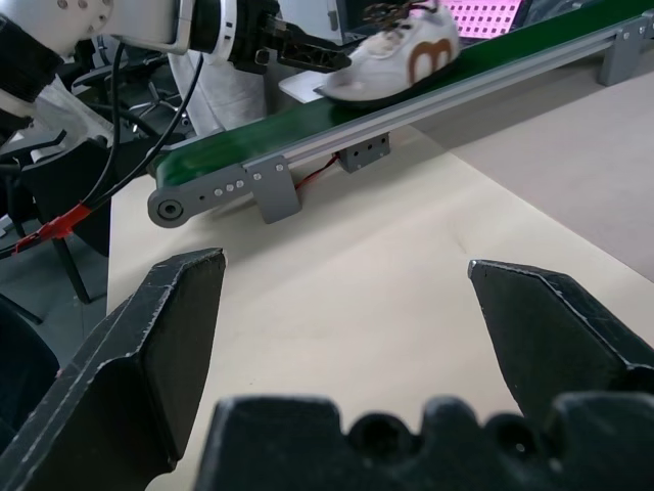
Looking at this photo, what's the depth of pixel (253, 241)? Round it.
0.39 m.
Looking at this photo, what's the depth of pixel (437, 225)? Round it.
0.35 m.
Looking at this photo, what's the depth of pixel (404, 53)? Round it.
0.39 m.
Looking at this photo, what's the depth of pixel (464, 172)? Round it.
0.40 m.
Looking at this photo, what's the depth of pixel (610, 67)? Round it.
0.46 m.
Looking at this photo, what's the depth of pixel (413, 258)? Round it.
0.33 m.
